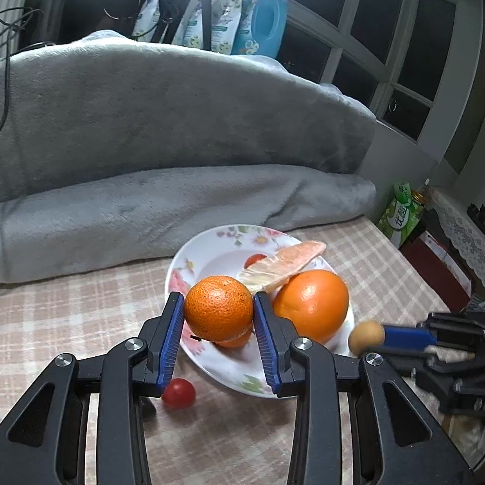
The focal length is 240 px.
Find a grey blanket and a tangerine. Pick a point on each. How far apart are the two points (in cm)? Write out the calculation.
Grey blanket: at (139, 215), depth ≈ 20.7 cm
Tangerine: at (218, 305), depth ≈ 10.8 cm
Offset in the image plane ≈ 8.7 cm
Depth offset = 20.7 - 10.8 = 9.9 cm
Total distance = √(offset in the image plane² + depth offset²) = √(8.7² + 9.9²) = 13.2 cm
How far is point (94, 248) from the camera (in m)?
0.196
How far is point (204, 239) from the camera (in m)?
0.233
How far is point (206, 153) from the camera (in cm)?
25.0
